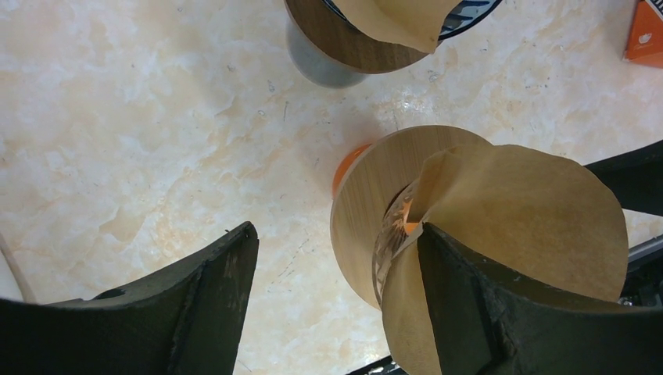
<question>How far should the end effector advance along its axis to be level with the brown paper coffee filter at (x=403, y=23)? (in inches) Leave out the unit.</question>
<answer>1.3</answer>
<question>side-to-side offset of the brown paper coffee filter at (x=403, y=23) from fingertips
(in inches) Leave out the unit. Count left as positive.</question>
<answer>-0.9</answer>
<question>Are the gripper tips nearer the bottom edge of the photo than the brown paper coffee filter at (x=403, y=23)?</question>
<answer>yes</answer>
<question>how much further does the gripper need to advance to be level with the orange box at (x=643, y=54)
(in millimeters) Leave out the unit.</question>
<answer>234</answer>
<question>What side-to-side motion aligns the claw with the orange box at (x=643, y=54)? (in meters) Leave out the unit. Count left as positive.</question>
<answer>-0.302</answer>
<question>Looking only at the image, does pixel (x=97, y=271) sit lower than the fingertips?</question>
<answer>yes</answer>
